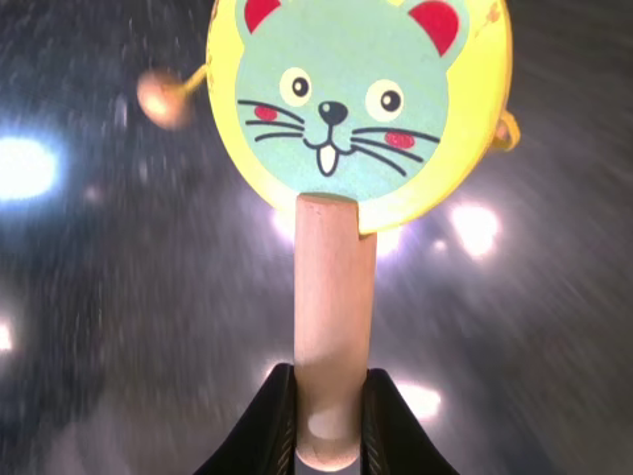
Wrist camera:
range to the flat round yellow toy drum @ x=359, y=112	7 cm
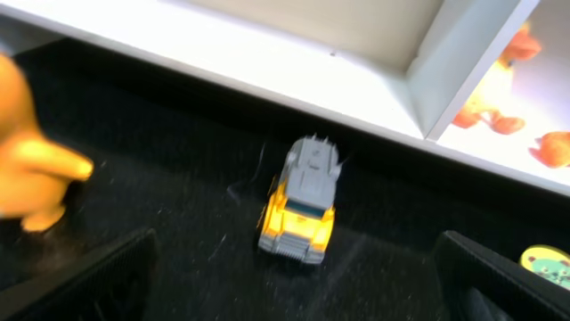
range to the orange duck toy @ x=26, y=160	19 cm
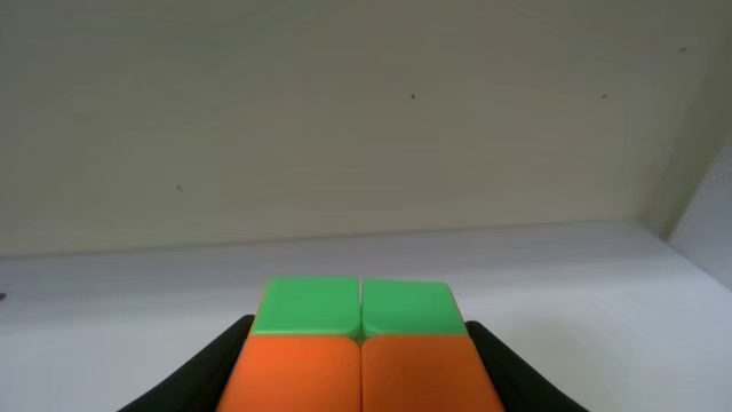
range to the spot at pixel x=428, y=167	26 cm
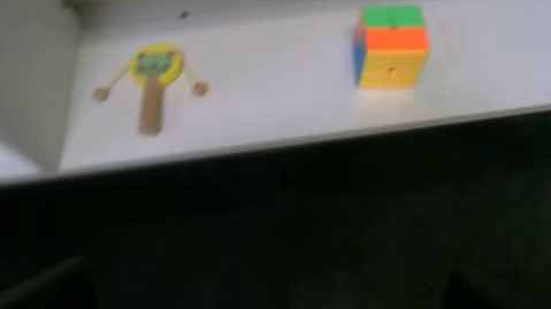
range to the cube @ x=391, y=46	30 cm
